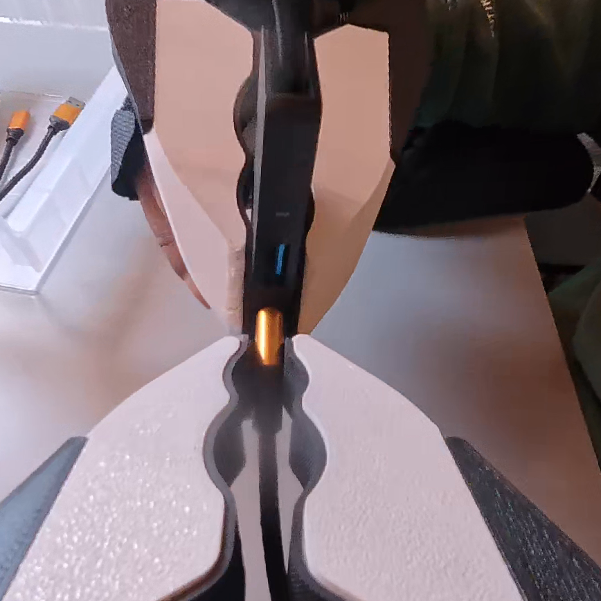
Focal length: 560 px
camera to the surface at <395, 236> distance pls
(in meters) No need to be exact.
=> 0.35
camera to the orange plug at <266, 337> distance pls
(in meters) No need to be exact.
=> 0.13
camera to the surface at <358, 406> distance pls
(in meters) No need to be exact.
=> 0.10
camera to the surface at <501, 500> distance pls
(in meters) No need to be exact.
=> 0.08
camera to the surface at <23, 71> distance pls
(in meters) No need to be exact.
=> 0.44
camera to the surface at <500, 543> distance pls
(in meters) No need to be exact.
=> 0.07
